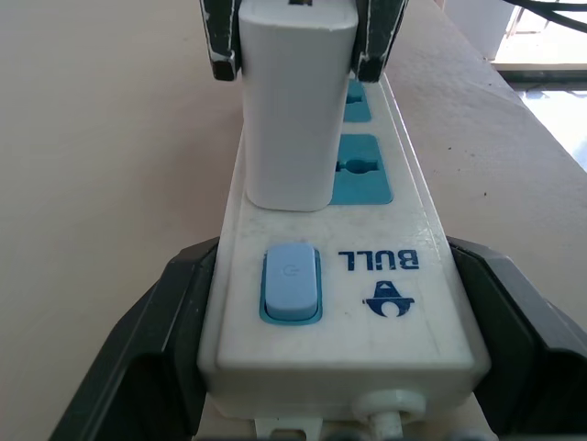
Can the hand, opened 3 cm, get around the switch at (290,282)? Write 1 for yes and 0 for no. 1
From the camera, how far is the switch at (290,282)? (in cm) 7.8 cm.
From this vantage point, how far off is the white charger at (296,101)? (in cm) 7.9 cm.
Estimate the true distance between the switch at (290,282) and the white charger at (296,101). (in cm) 3.9 cm.
